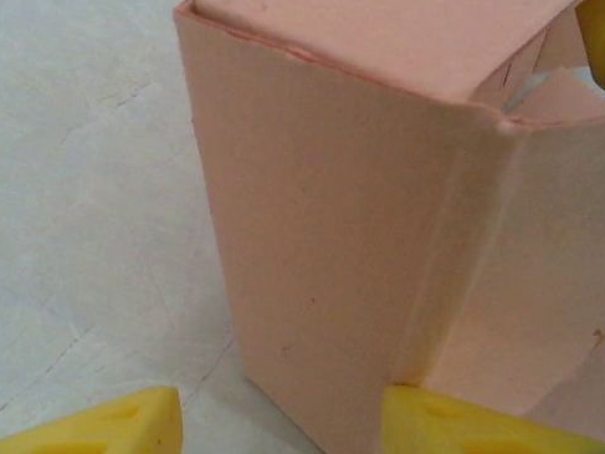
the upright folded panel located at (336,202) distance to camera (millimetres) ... 65
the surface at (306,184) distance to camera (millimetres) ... 67
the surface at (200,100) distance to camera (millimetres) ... 70
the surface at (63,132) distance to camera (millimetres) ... 153
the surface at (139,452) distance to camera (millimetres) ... 68
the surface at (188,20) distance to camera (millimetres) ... 61
